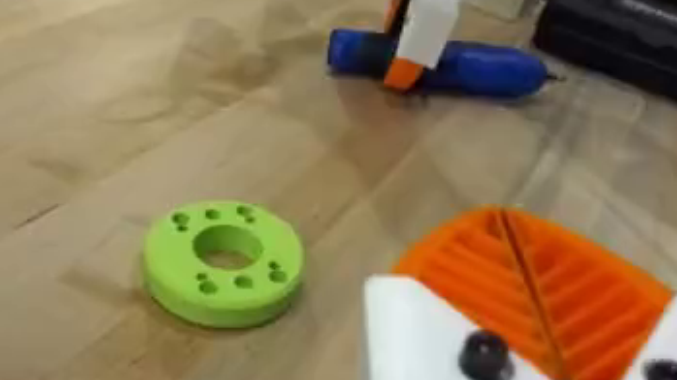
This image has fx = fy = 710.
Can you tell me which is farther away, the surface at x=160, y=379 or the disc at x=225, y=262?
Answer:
The disc at x=225, y=262
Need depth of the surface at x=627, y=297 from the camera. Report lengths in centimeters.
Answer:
11.1 cm
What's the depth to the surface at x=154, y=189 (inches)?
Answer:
17.1 in
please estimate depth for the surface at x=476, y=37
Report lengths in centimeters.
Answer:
74.6 cm
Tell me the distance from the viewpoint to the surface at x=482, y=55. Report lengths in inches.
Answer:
23.9 in
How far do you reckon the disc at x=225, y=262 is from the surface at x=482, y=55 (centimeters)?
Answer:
32.2 cm
